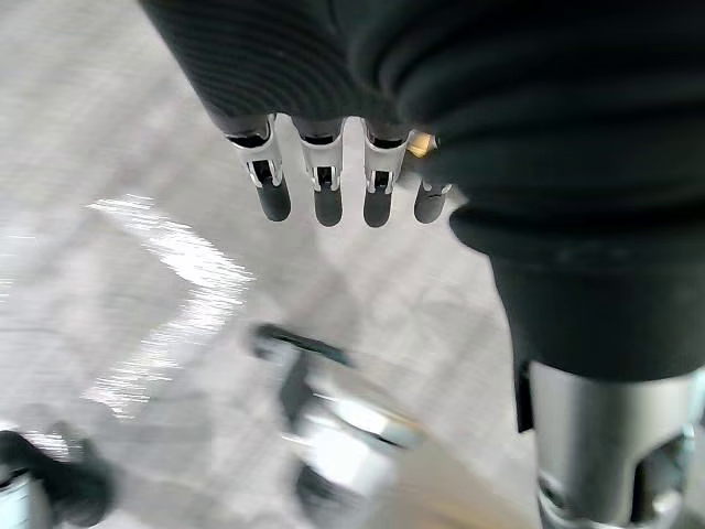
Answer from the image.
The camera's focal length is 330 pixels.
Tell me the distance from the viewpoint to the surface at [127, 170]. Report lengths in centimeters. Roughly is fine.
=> 50cm.
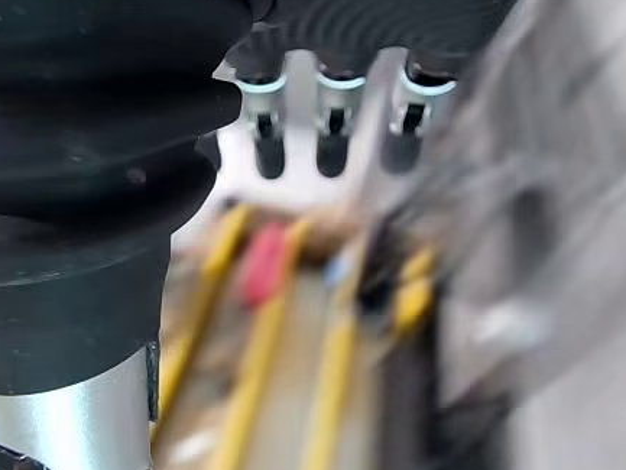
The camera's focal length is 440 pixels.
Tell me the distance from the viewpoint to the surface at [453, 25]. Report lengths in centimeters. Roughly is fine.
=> 9cm.
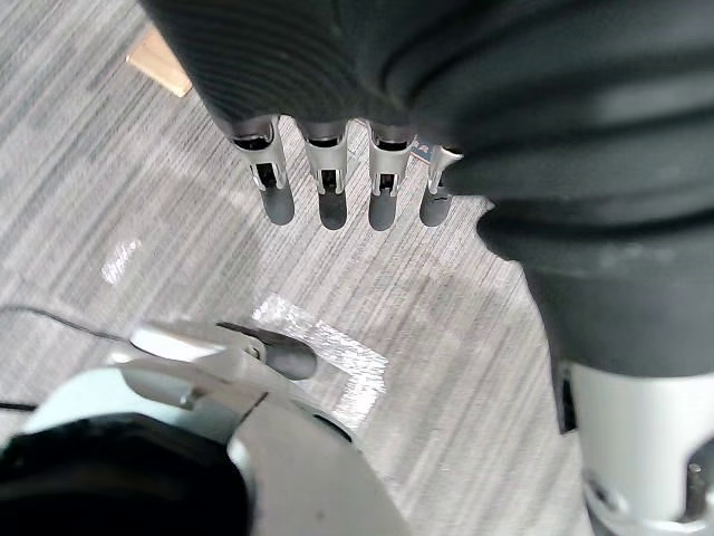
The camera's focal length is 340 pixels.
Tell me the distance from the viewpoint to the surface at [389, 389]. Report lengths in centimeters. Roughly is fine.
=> 57cm.
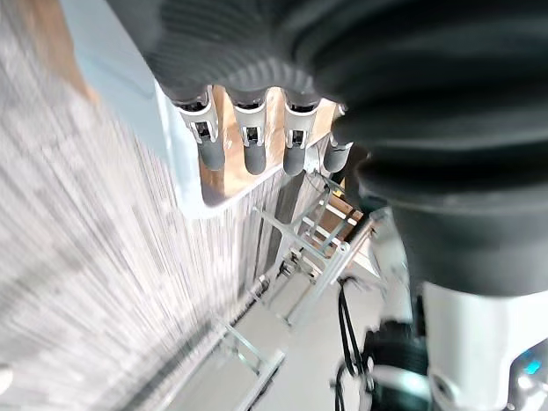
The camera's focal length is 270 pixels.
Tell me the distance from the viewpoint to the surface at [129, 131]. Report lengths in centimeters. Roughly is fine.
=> 80cm.
